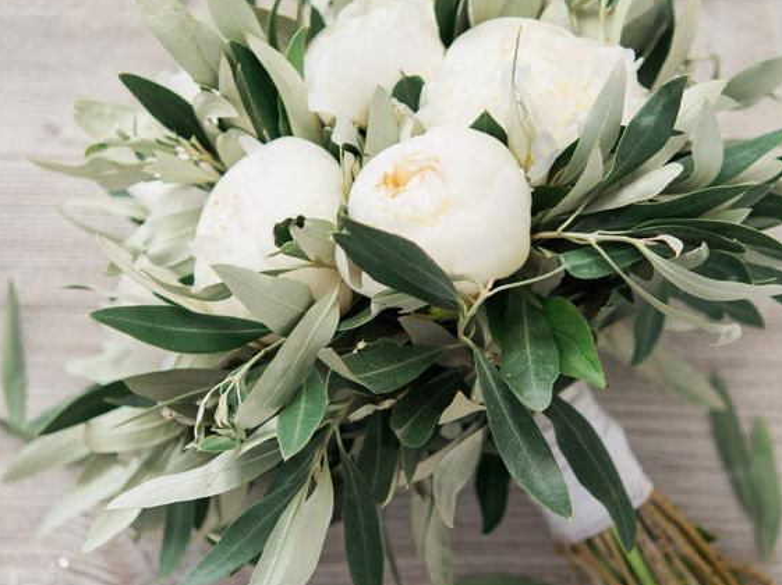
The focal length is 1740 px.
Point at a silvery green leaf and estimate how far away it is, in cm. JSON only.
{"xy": [286, 559], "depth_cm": 67.3}
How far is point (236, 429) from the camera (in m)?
0.640
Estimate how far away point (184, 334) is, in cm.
65.3
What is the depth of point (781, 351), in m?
0.885
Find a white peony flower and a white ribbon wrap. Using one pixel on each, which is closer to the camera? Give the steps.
White peony flower: at (535, 78), depth ≈ 66.0 cm
White ribbon wrap: at (581, 496), depth ≈ 81.6 cm
Comparison: 66.0 < 81.6
Closer to the camera: white peony flower
